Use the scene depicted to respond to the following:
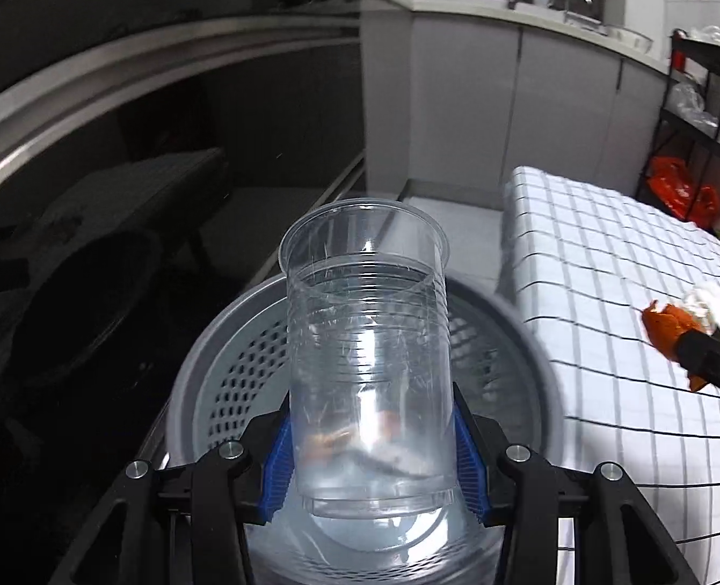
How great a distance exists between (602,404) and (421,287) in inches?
8.00

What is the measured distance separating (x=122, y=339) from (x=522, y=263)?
389mm

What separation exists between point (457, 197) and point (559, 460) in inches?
46.60

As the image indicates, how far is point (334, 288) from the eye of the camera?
9.4 centimetres

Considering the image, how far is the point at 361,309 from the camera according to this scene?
9.1 cm

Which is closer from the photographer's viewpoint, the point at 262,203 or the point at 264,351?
the point at 264,351

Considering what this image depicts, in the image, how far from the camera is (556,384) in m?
0.18

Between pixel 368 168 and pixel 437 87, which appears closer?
pixel 368 168

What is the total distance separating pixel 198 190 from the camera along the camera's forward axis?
270mm

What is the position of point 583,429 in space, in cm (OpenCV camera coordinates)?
(15.6, 9.5, 17.6)

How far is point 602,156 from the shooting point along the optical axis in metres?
0.85

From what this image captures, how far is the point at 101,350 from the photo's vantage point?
0.20 metres

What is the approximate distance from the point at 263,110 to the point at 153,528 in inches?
15.12

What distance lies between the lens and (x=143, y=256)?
22.8cm

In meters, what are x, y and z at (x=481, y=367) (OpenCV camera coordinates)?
(0.103, 0.064, 0.261)

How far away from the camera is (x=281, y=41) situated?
30.5 cm

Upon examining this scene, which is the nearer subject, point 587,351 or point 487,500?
point 487,500

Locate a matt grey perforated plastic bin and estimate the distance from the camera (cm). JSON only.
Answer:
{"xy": [225, 376], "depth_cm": 24.5}
